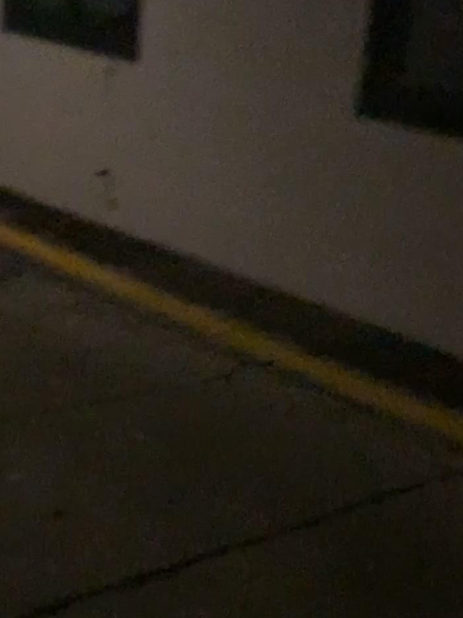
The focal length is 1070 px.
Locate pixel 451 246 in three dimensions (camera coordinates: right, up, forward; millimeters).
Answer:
(932, 267, 4496)

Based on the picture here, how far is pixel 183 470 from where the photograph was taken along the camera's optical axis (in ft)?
10.8

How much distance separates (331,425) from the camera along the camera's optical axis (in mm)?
3763

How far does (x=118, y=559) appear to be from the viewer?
2695 millimetres

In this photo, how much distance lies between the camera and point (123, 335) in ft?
15.2

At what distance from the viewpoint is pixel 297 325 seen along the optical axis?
16.0 feet

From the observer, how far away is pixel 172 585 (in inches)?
102

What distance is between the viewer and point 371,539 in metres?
2.89

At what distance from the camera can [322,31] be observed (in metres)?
4.87

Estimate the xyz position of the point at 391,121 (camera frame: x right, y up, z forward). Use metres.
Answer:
(0.71, 0.82, 4.73)

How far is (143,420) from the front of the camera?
3700 mm
